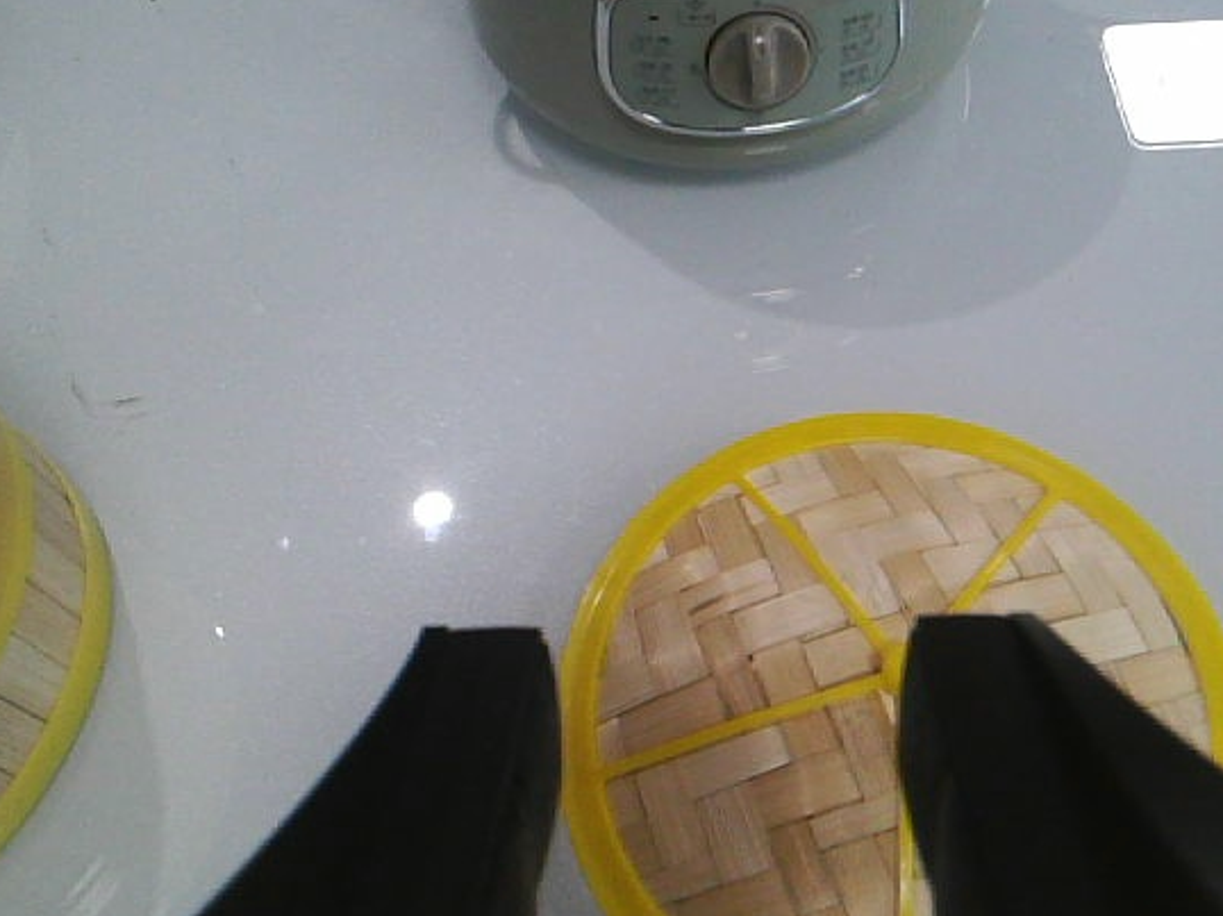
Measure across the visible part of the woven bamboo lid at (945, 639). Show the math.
Actual size ≈ 22.3 cm
Opposite edges: (585, 864), (1140, 518)
Apparent size = sqrt((1140 - 585)^2 + (864 - 518)^2) = 654 px
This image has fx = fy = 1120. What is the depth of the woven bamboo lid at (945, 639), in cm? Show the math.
Depth = focal length * actual size / apparent size = 1120 * 22.3 / 654 = 38.2 cm
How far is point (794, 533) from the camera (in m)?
0.39
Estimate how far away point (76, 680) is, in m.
0.38
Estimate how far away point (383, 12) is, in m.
0.59
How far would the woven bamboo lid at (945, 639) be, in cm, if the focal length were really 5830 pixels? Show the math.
Depth = focal length * actual size / apparent size = 5830 * 22.3 / 654 = 198.8 cm
